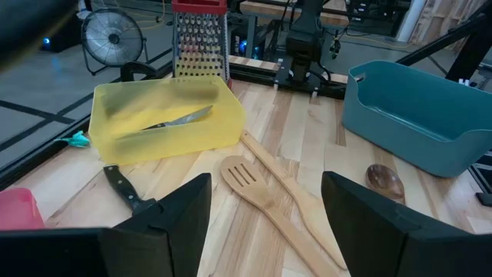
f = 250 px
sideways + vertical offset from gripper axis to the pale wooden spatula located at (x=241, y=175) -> Left: 2.1cm, then down: 14.0cm
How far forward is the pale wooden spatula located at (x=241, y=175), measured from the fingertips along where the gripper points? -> ~27.3cm
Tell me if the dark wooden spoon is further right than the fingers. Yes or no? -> Yes
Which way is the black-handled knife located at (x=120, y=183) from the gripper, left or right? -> Left
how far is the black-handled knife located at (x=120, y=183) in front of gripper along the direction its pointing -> ~22.7cm
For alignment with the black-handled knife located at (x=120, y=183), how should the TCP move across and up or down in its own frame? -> Left: 20.0cm, then down: 12.9cm
